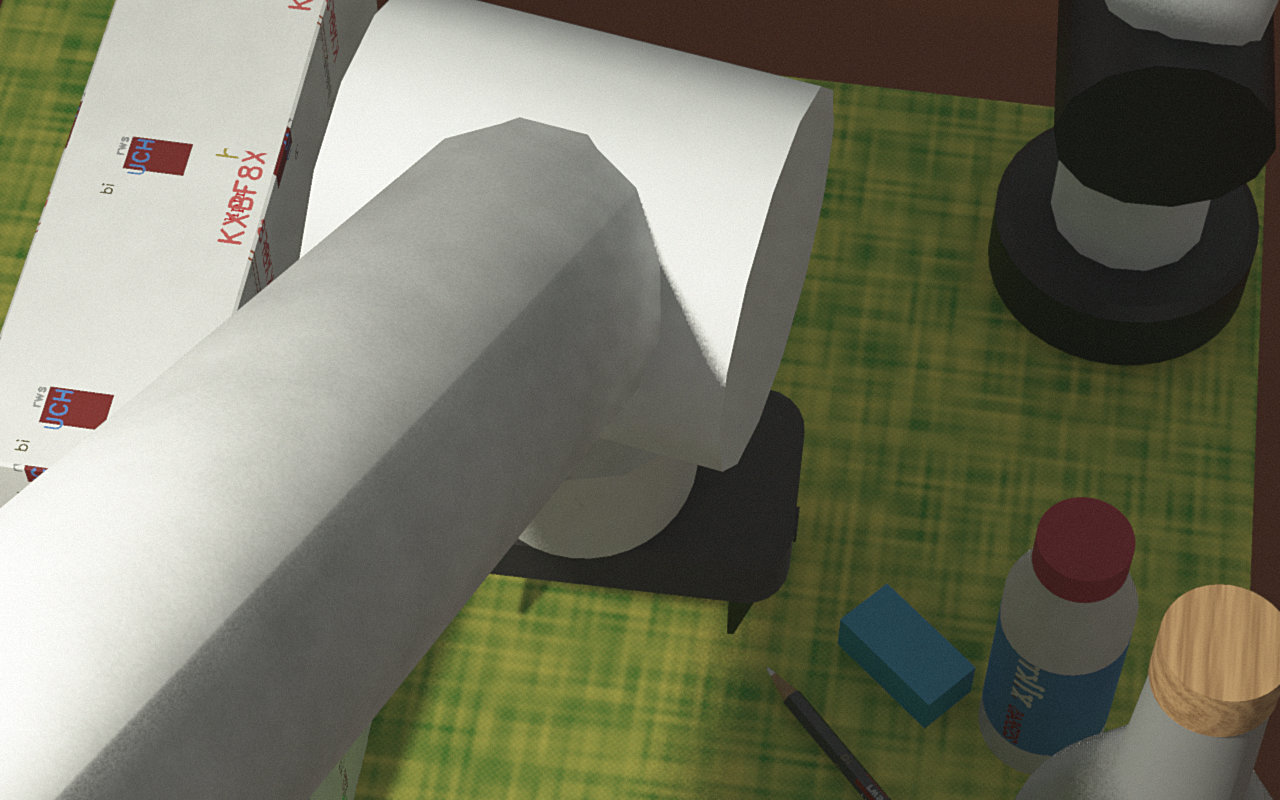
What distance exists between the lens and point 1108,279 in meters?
1.038

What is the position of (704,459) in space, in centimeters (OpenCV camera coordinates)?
(1.4, 1.3, 64.8)

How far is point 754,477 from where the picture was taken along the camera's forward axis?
0.789 metres

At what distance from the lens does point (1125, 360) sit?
3.452 feet

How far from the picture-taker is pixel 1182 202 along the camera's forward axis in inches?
38.85

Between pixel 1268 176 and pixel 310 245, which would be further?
pixel 1268 176

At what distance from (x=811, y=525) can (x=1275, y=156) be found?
1378 mm

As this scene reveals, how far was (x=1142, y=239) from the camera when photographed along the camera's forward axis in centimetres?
102.5

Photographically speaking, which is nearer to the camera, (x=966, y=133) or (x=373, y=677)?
(x=373, y=677)

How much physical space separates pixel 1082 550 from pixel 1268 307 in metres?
1.391

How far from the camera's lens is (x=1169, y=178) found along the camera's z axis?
97.7cm

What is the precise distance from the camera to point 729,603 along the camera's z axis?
86.2 cm

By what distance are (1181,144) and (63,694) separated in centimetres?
62.6

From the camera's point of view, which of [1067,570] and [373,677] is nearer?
[373,677]

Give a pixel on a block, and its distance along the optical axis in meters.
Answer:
[906,655], 0.973 meters

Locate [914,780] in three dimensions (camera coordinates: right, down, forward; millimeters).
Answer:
(91, 126, 966)

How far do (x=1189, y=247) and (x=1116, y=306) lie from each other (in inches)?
1.47

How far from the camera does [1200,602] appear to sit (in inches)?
25.86
